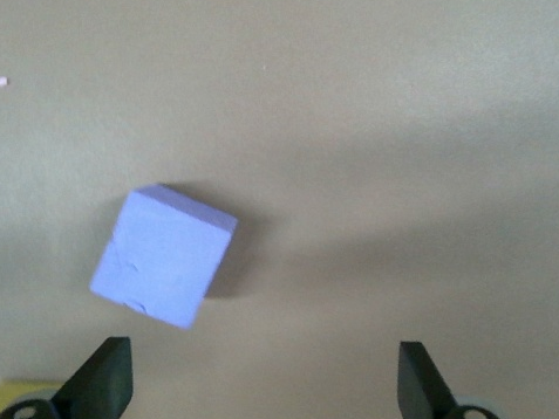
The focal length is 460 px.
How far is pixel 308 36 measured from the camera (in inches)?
11.66

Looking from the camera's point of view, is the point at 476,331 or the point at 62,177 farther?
the point at 476,331

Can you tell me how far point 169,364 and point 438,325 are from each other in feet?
0.623

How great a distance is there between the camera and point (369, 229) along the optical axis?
1.023ft

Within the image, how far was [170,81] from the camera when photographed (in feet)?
0.971

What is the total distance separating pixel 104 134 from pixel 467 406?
26.5cm

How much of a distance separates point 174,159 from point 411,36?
0.589 ft

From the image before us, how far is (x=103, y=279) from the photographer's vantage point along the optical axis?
0.249 meters

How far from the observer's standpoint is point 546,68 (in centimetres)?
30.5

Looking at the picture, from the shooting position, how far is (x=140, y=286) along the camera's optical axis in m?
0.251

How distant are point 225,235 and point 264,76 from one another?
115 mm

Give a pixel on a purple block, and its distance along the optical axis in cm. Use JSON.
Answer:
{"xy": [163, 255], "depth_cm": 25.0}

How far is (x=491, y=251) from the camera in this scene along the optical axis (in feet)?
1.039

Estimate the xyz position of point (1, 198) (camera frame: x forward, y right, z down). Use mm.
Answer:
(300, -181, -7)

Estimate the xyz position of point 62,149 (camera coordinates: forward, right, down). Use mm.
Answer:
(298, -141, -39)

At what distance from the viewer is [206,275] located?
25.2 centimetres
